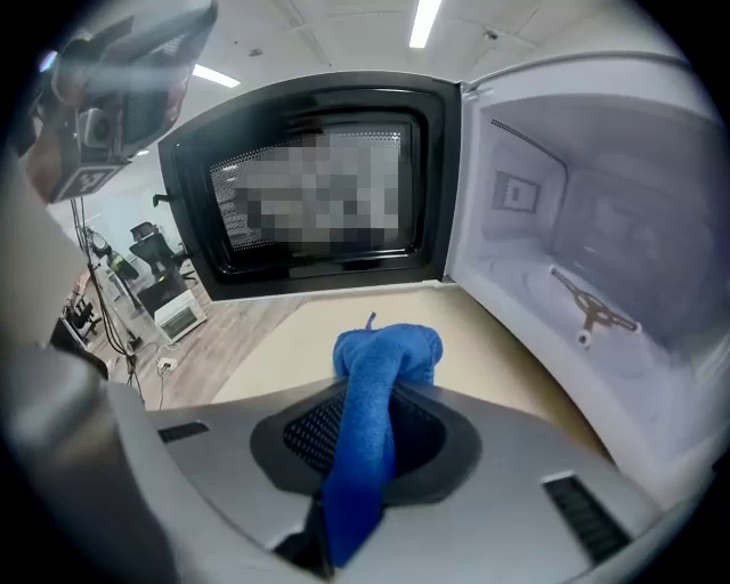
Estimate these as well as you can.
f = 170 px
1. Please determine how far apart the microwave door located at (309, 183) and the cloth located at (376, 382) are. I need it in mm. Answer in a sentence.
The distance of the microwave door located at (309, 183) from the cloth located at (376, 382) is about 189 mm.
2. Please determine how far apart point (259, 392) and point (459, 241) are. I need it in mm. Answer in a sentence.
The distance of point (259, 392) from point (459, 241) is about 268 mm.
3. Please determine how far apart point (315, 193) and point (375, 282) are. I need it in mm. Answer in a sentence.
The distance of point (315, 193) from point (375, 282) is about 127 mm.
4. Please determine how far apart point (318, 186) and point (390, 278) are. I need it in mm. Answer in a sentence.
The distance of point (318, 186) from point (390, 278) is about 137 mm.
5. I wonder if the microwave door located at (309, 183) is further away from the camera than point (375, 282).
No
